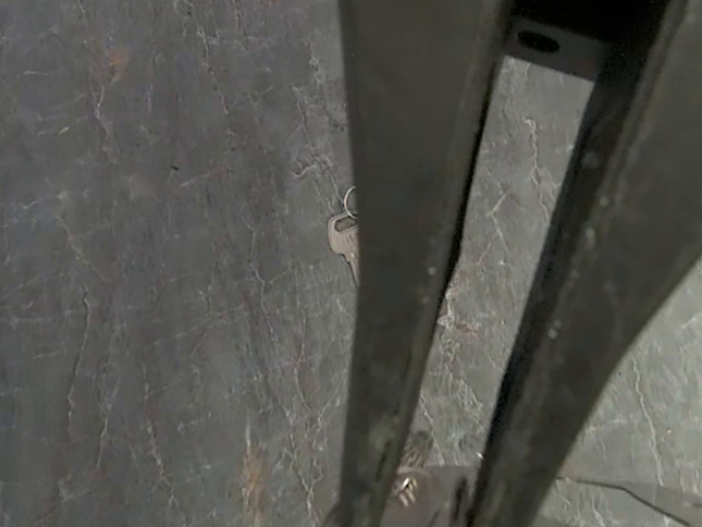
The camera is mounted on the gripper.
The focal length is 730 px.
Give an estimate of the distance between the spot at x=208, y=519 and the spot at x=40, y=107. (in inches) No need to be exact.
roughly 10 inches
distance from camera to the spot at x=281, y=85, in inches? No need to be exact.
roughly 17 inches
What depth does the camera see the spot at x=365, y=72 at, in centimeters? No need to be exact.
roughly 8 centimeters
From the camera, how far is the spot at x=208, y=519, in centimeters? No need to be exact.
roughly 39 centimeters
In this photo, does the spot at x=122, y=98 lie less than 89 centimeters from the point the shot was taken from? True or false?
true
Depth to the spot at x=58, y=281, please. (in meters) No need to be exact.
roughly 0.44 meters
